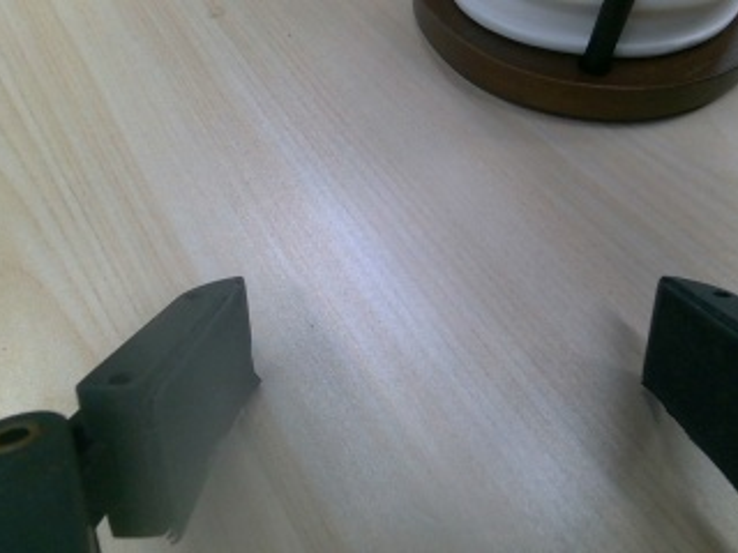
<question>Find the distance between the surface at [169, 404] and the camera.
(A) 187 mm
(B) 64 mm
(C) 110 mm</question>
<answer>(B) 64 mm</answer>
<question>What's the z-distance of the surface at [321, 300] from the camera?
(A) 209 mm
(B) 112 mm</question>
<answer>(B) 112 mm</answer>
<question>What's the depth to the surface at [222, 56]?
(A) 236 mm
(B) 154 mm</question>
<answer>(B) 154 mm</answer>
